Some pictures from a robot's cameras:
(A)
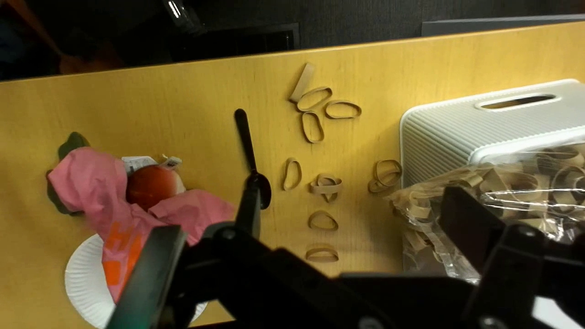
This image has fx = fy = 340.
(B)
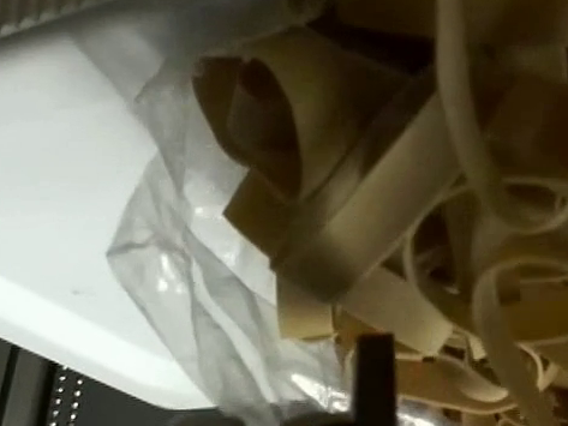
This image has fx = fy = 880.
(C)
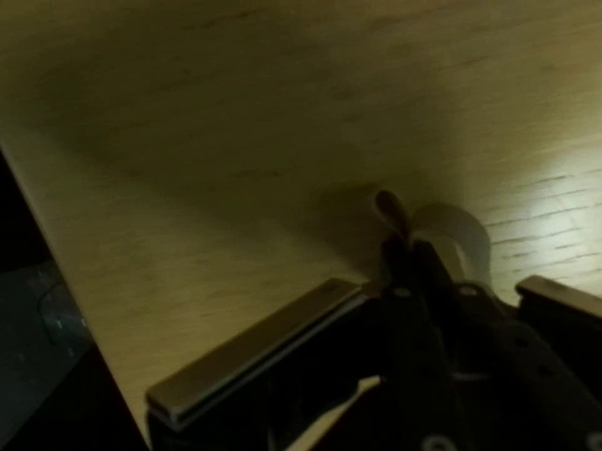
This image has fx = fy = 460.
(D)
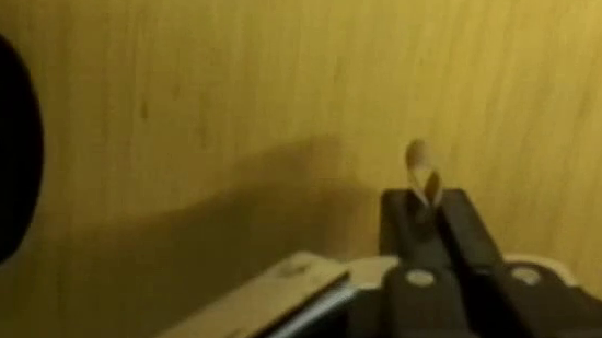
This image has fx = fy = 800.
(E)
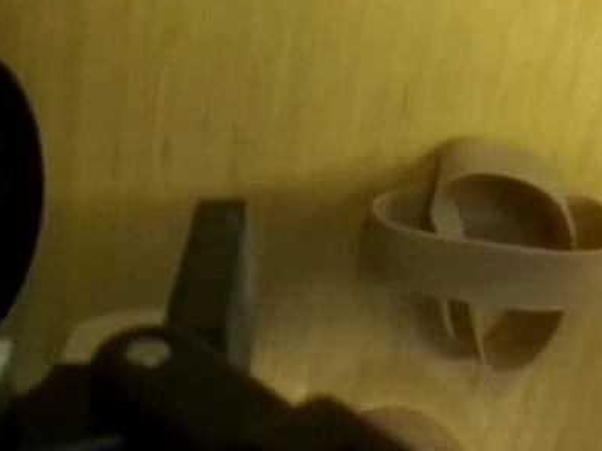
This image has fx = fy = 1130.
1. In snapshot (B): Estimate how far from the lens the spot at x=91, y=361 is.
That's 44.7 cm.
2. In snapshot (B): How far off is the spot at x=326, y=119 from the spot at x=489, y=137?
Roughly 3.3 cm.
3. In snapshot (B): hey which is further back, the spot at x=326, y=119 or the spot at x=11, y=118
That would be the spot at x=11, y=118.
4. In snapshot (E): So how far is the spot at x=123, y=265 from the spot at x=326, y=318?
Around 4.4 cm.
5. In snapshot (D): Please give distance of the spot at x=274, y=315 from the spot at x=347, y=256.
That's roughly 10.3 cm.
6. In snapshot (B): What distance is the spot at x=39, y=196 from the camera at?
Roughly 28.9 cm.
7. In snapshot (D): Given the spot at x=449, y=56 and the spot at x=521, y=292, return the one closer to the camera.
Going with the spot at x=521, y=292.
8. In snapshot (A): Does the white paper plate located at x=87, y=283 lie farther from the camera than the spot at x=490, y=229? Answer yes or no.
Yes.
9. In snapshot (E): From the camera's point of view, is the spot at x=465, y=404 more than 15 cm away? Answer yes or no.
Yes.
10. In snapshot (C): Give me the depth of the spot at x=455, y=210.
16.5 cm or so.
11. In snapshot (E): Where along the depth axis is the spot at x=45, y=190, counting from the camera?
The spot at x=45, y=190 sits about 22.3 cm away.
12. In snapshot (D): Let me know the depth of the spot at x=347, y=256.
Its depth is about 21.4 cm.
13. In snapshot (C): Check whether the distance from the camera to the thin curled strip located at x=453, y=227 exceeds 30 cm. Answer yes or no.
No.
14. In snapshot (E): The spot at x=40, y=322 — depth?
Maybe 23.7 cm.
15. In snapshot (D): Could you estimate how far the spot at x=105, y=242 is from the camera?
About 20.5 cm.
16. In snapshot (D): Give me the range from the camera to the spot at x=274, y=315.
The spot at x=274, y=315 sits about 11.3 cm away.
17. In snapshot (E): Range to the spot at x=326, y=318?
Roughly 24.1 cm from the viewpoint.
